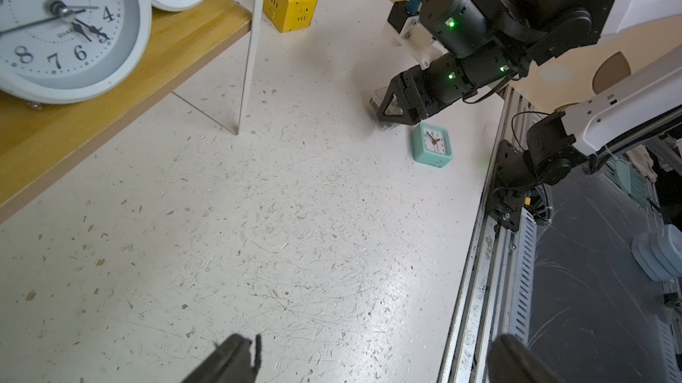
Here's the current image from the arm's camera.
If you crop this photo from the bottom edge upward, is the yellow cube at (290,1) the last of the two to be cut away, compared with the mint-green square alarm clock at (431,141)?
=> Yes.
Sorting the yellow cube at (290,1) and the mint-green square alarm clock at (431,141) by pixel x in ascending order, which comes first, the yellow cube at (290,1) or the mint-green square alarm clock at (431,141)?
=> The yellow cube.
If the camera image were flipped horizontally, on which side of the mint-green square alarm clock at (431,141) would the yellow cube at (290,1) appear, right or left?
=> Right.
